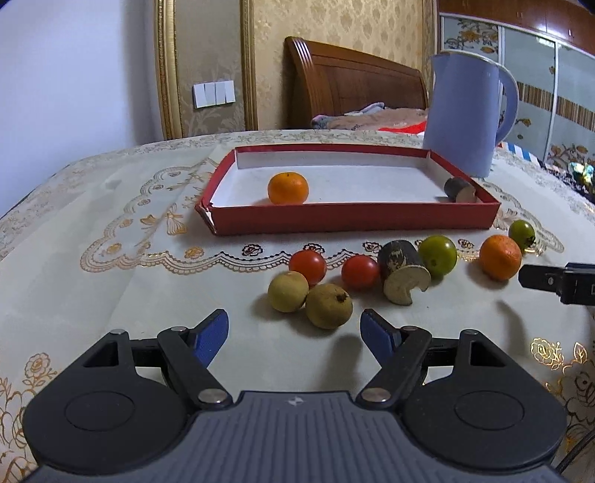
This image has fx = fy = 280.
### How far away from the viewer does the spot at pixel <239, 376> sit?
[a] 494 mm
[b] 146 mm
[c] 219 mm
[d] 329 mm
b

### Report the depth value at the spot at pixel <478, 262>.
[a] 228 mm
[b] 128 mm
a

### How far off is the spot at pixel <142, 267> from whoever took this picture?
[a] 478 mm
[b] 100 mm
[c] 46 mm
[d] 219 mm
d

